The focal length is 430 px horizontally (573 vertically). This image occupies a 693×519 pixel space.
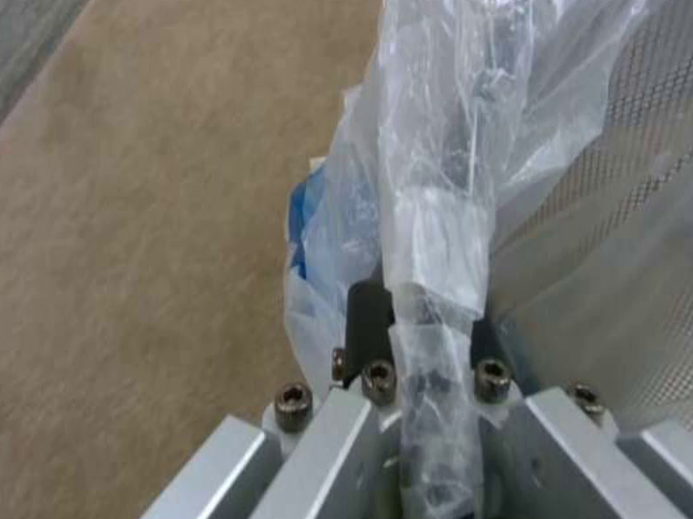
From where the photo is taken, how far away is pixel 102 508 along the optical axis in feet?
1.12

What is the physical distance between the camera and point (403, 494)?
9.7cm

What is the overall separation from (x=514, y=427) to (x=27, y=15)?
24.91 inches

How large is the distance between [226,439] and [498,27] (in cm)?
10.4

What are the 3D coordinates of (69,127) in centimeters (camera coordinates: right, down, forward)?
(-28.8, -10.3, 45.9)

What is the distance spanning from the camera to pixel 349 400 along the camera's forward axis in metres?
0.09

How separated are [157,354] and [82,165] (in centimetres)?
17.7

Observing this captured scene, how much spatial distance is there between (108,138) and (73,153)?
34 millimetres

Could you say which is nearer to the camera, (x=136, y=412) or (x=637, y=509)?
(x=637, y=509)

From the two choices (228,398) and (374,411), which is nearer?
(374,411)

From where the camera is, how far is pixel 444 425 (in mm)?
98

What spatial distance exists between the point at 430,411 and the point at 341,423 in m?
0.03

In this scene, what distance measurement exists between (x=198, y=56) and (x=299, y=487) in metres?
0.51

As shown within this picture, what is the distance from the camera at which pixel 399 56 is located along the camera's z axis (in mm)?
126

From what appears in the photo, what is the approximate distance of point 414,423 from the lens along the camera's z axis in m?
0.10

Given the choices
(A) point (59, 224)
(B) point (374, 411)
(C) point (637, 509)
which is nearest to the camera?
(C) point (637, 509)

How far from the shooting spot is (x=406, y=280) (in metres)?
0.11

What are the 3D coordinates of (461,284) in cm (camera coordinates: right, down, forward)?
(3.0, 0.5, 10.9)

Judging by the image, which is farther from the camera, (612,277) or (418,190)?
(612,277)

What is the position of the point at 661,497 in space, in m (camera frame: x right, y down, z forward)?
(0.051, 0.029, 0.066)

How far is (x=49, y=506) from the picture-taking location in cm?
33.9

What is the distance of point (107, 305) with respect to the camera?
0.40m

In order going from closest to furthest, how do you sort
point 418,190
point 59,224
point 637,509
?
point 637,509, point 418,190, point 59,224
